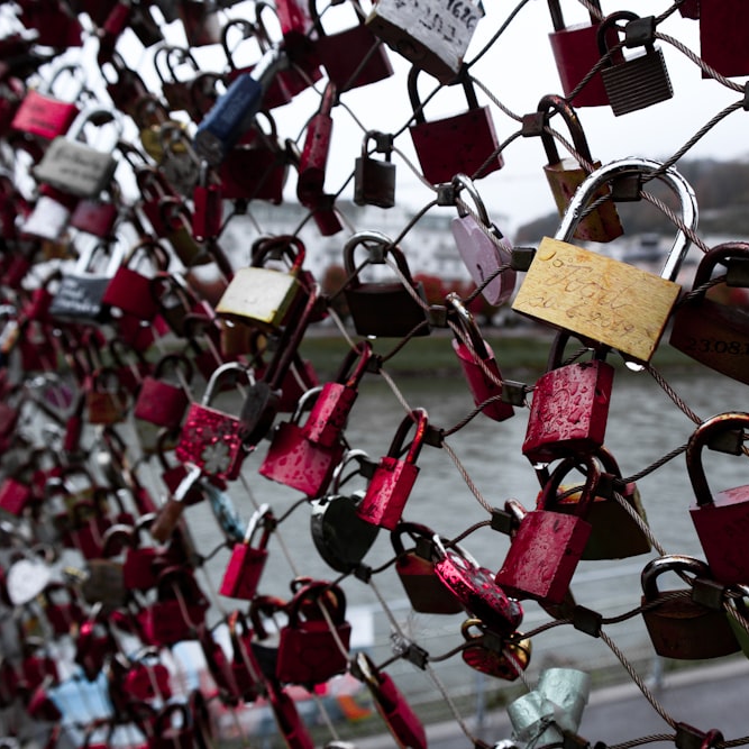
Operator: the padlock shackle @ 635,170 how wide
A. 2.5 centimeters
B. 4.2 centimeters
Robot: B
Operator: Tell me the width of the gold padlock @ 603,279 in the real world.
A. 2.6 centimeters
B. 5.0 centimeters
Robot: B
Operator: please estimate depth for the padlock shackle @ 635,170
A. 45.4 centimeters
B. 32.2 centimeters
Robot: A
